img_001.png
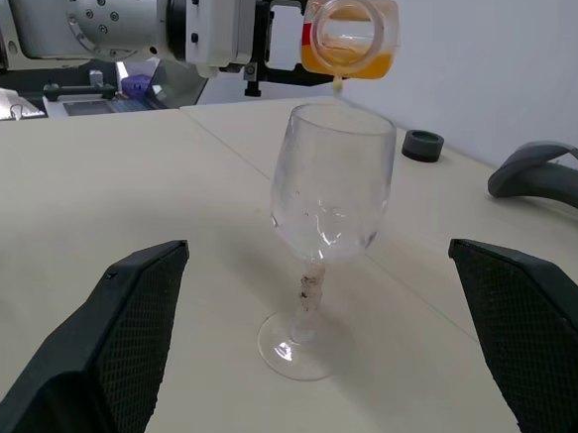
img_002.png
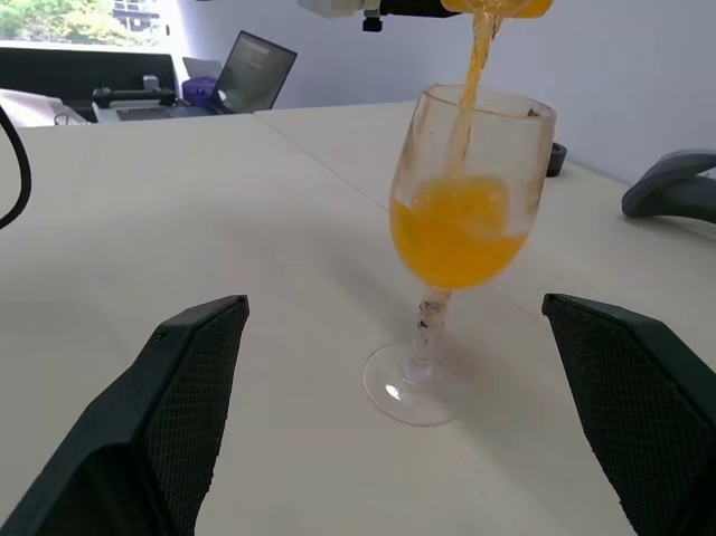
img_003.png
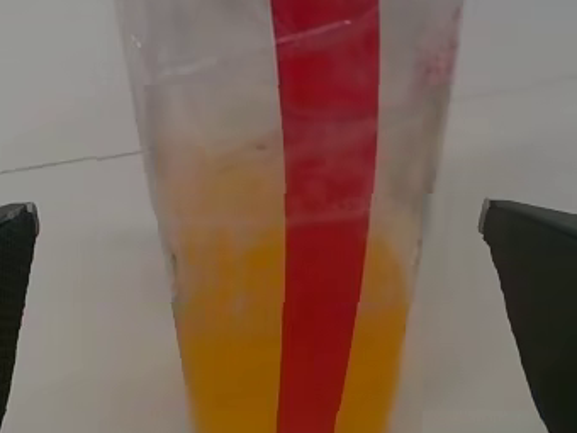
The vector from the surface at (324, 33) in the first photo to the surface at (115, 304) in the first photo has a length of 20.0 centimetres.
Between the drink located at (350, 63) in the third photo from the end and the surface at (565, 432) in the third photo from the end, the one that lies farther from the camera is the drink located at (350, 63) in the third photo from the end.
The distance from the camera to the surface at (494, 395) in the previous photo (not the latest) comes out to 27.0 centimetres.
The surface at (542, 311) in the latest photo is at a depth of 9.1 centimetres.
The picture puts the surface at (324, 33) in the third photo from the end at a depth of 21.9 centimetres.
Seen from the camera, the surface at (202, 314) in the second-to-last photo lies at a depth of 8.4 centimetres.
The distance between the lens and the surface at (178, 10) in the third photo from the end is 24.5 centimetres.
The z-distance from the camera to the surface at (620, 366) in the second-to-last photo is 7.5 centimetres.
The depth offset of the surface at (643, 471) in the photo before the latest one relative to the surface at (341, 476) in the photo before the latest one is -14.8 centimetres.
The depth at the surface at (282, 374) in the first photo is 25.9 centimetres.
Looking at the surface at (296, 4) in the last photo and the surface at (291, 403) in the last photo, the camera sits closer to the surface at (296, 4) in the last photo.
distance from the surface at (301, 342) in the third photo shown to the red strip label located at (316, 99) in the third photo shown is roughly 4.5 centimetres
